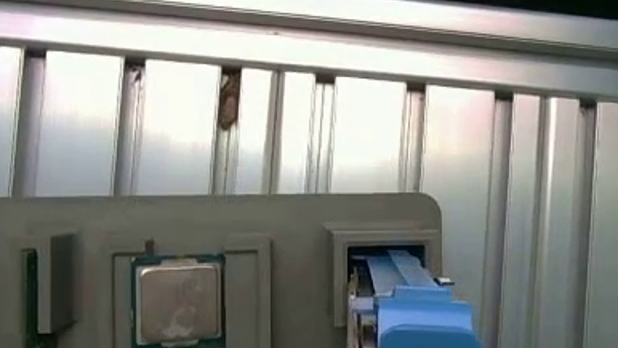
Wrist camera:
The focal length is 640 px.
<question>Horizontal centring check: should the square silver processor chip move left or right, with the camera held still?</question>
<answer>Right.</answer>
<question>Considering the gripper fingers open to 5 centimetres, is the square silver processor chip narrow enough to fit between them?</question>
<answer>Yes.</answer>
